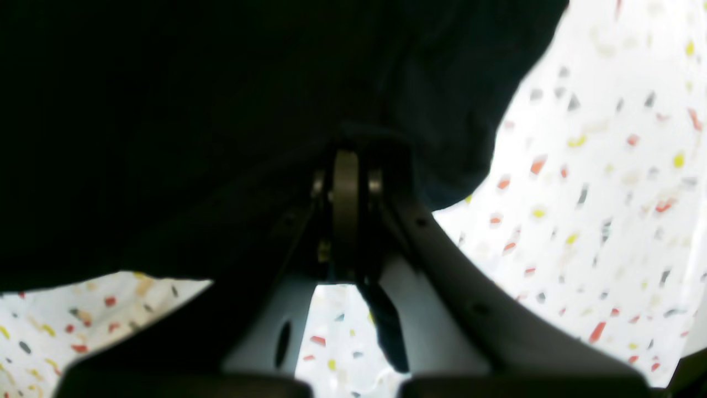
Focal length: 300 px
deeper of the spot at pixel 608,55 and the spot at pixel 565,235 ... the spot at pixel 565,235
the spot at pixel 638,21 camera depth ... 17.4 cm
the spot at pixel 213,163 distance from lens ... 16.4 cm
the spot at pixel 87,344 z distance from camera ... 22.6 cm
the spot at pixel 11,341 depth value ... 22.4 cm
